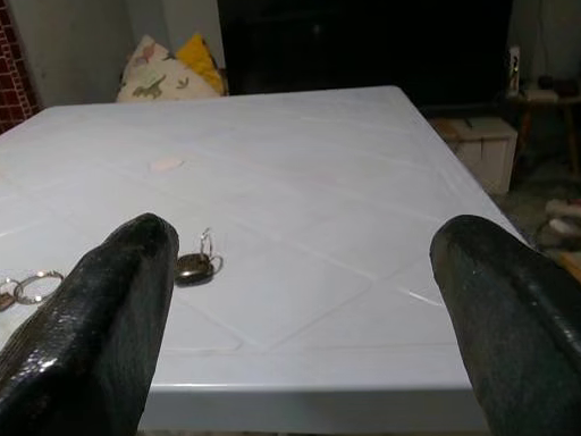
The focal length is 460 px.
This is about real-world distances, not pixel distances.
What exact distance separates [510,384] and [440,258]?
33 mm

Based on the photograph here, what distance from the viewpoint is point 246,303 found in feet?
1.155

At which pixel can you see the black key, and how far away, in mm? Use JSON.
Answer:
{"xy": [194, 267], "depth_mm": 381}

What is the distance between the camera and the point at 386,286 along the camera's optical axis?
35.8 cm

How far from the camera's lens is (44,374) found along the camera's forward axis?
55 millimetres

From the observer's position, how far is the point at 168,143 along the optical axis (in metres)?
0.747

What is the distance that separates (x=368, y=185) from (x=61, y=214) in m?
0.353

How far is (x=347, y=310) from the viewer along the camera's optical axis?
0.338 metres

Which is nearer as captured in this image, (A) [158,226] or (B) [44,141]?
(A) [158,226]

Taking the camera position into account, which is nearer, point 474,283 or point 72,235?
point 474,283

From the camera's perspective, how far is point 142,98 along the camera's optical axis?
4.524 feet

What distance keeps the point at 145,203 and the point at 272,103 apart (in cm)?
44.5

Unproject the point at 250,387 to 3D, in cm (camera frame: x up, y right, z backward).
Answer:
(-10.4, -2.5, -28.4)

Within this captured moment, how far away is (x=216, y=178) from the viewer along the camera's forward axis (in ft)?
1.866

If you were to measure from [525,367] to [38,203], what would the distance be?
0.591 m

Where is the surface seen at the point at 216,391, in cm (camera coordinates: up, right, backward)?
(-10.7, -4.6, -28.3)

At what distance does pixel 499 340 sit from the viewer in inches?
3.01

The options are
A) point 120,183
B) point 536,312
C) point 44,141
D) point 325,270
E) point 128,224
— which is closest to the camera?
point 536,312

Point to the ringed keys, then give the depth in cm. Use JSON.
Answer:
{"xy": [11, 290], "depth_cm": 39.0}
